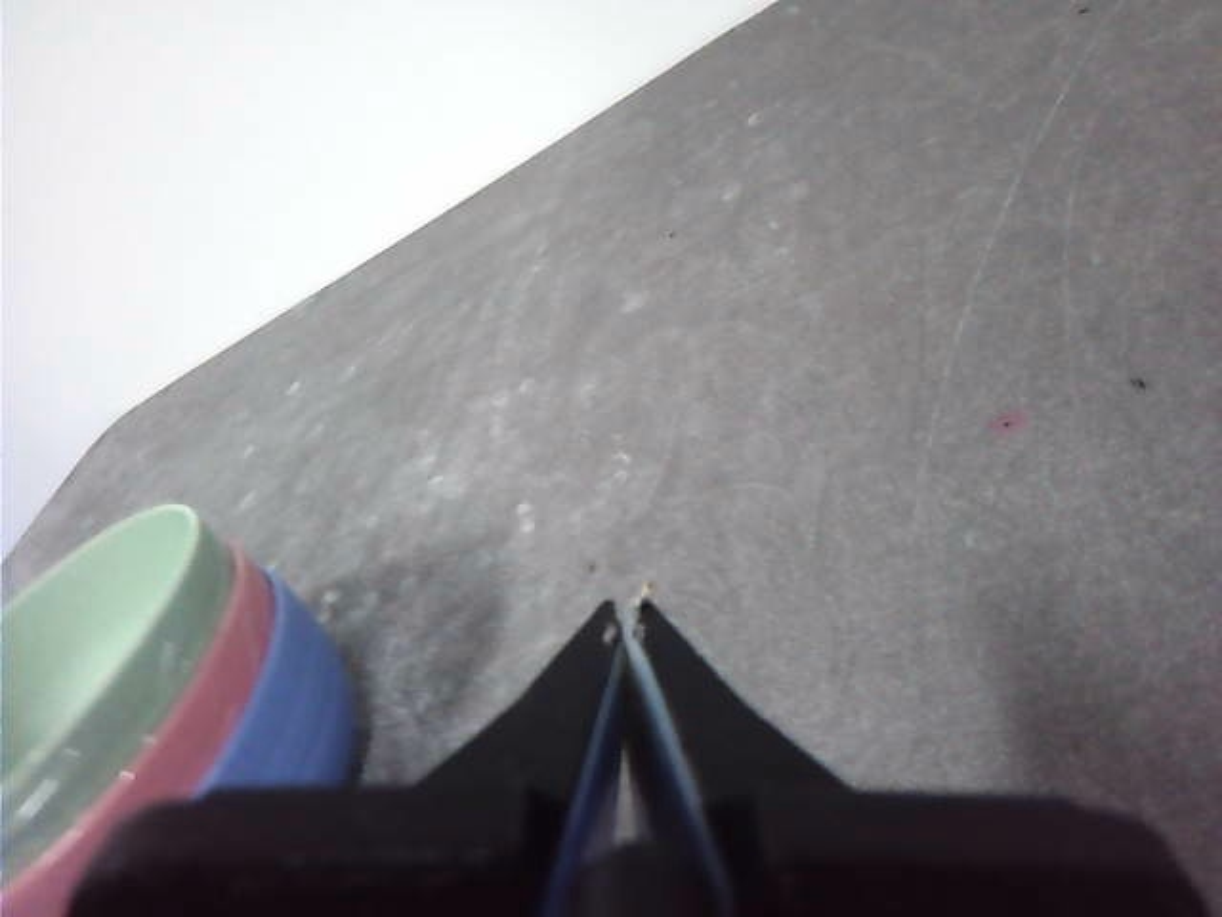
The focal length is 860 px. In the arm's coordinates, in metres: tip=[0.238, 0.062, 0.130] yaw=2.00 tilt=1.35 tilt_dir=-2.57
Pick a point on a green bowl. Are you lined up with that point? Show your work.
Green bowl: pixel (107, 639)
Going straight down, the gripper lands: below the picture
Error right in the picture ≈ -0.256 m
Error up in the picture ≈ 0.139 m
Picture right, in the arm's axes = (cos(yaw), sin(yaw)) = (cos(2.00), sin(2.00)) = (-0.416, 0.909)
Picture up, in the arm's axes = (-sin(yaw), cos(yaw)) = (-0.909, -0.416)
Move = error right · picture right + error up · picture up = -0.256 · (-0.416, 0.909) + 0.139 · (-0.909, -0.416) = (-0.020, -0.291) m
Goal = tip + move = (0.238, 0.062) + (-0.020, -0.291) = (0.218, -0.229) m
Distance to move = √((-0.020)² + (-0.291)²) = 0.292 m
Lined up (within 0.02 m)? 0.292 ≥ 0.02, so no
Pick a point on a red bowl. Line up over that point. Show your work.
Red bowl: pixel (180, 753)
Going straight down, the gripper lands: below the picture
Error right in the picture ≈ -0.162 m
Error up in the picture ≈ 0.053 m
Picture right, in the arm's axes = (cos(yaw), sin(yaw)) = (cos(2.00), sin(2.00)) = (-0.416, 0.909)
Picture up, in the arm's axes = (-sin(yaw), cos(yaw)) = (-0.909, -0.416)
Move = error right · picture right + error up · picture up = -0.162 · (-0.416, 0.909) + 0.053 · (-0.909, -0.416) = (0.019, -0.169) m
Goal = tip + move = (0.238, 0.062) + (0.019, -0.169) = (0.257, -0.107) m
Distance to move = √(0.019² + (-0.169)²) = 0.170 m
Lined up already (within 0.02 m)? 0.170 ≥ 0.02, so no
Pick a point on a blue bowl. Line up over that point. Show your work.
Blue bowl: pixel (294, 734)
Going straight down, the gripper lands: below the picture
Error right in the picture ≈ -0.158 m
Error up in the picture ≈ 0.077 m
Picture right, in the arm's axes = (cos(yaw), sin(yaw)) = (cos(2.00), sin(2.00)) = (-0.416, 0.909)
Picture up, in the arm's axes = (-sin(yaw), cos(yaw)) = (-0.909, -0.416)
Move = error right · picture right + error up · picture up = -0.158 · (-0.416, 0.909) + 0.077 · (-0.909, -0.416) = (-0.004, -0.176) m
Goal = tip + move = (0.238, 0.062) + (-0.004, -0.176) = (0.234, -0.114) m
Distance to move = √((-0.004)² + (-0.176)²) = 0.176 m
Lined up already (within 0.02 m)? 0.176 ≥ 0.02, so no
